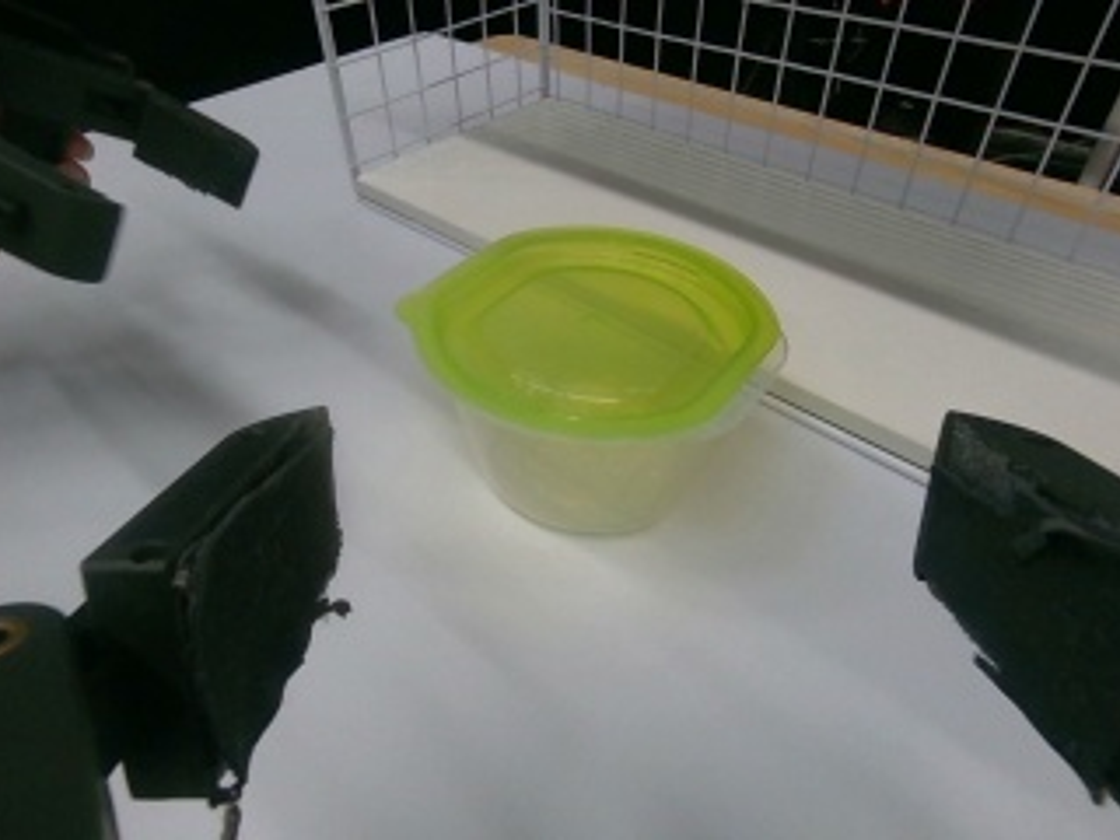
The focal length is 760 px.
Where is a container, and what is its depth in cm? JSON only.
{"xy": [600, 341], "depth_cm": 22.9}
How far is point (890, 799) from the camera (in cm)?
18.3
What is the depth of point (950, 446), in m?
0.09
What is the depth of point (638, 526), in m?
0.24
